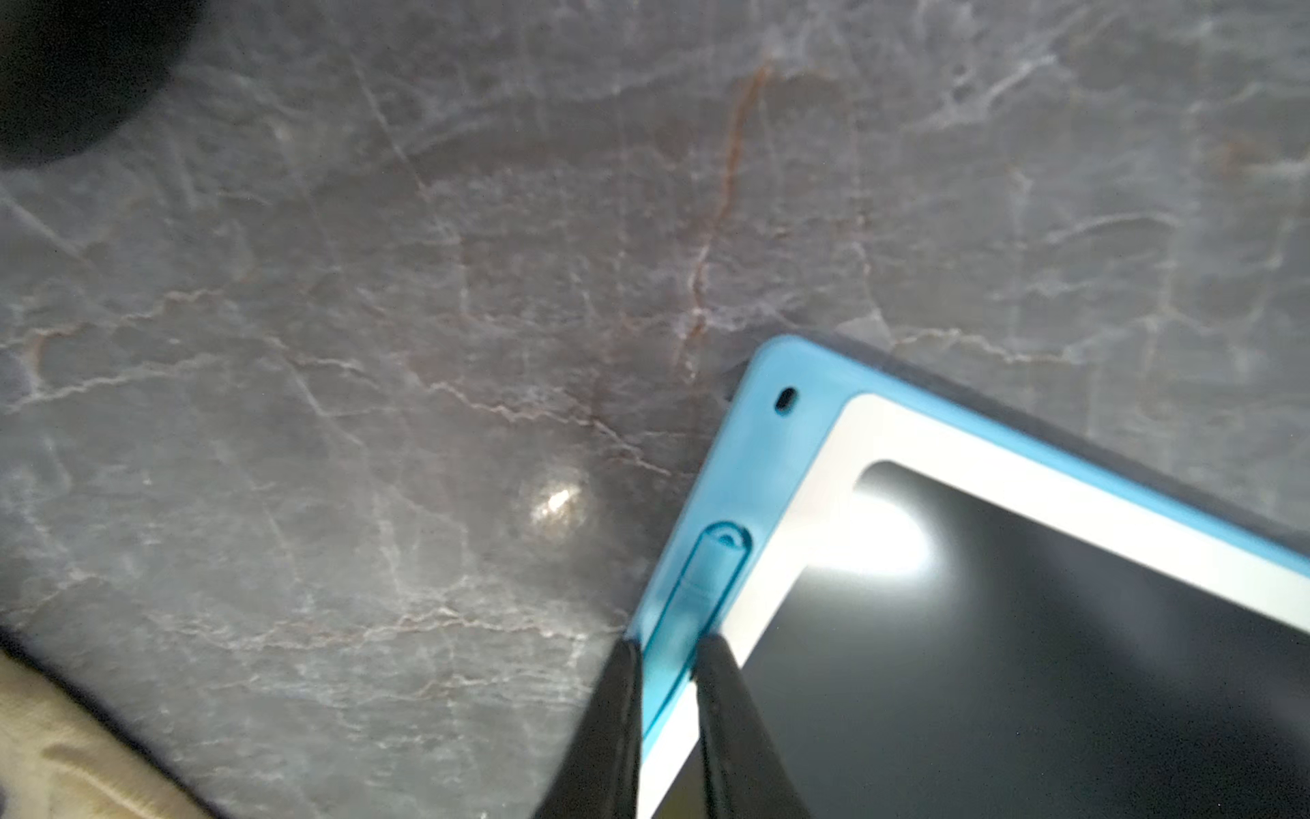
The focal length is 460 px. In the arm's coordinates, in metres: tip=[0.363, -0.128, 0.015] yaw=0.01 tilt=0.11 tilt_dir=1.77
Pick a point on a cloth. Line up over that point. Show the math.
Cloth: pixel (120, 783)
Going straight down, the gripper lands at: (657, 662)
Gap right in the picture ≈ -0.141 m
Gap up in the picture ≈ -0.047 m
Picture right, in the arm's axes = (cos(yaw), sin(yaw)) = (cos(0.01), sin(0.01)) = (1.000, 0.010)
Picture up, in the arm's axes = (-sin(yaw), cos(yaw)) = (-0.010, 1.000)
Move = gap right * picture right + gap up * picture up = -0.141 * (1.000, 0.010) + (-0.047) * (-0.010, 1.000) = (-0.141, -0.048) m
Target = tip + move = (0.363, -0.128) + (-0.141, -0.048) = (0.222, -0.176) m
Distance to move = sqrt((-0.141)^2 + (-0.048)^2) = 0.149 m
Lined up before moving (within 0.02 m)? 0.149 >= 0.02, so no
